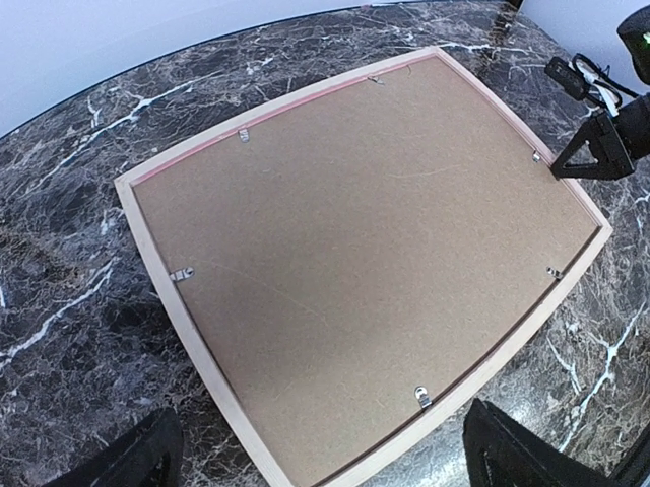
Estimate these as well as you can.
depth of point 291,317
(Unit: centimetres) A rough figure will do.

about 27 cm

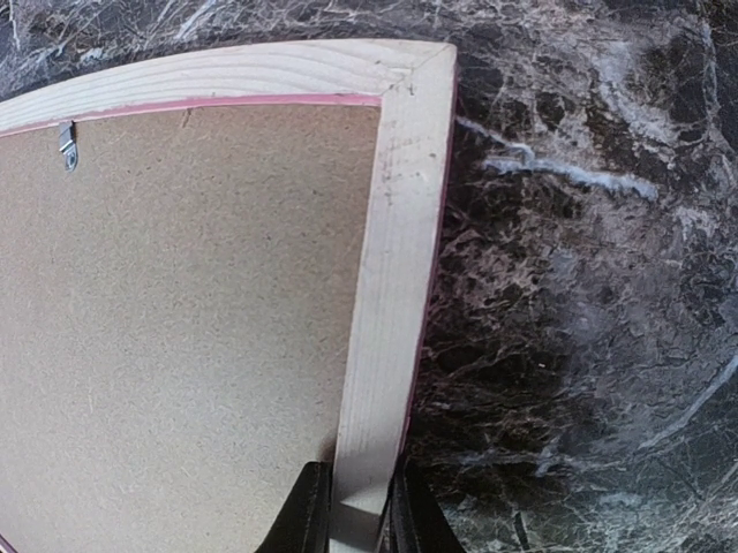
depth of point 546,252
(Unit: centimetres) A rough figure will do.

about 9 cm

